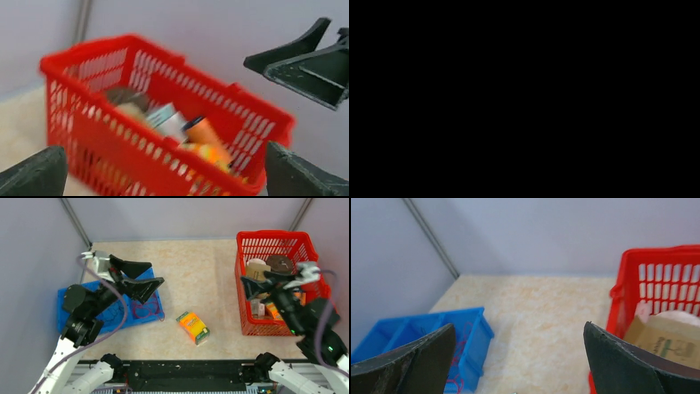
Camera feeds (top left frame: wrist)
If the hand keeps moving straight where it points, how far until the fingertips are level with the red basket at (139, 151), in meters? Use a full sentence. To be level with the red basket at (139, 151), the gripper must still advance 0.242 m.
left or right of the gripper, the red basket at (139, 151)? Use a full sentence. With the gripper as reference, the red basket at (139, 151) sits to the left.
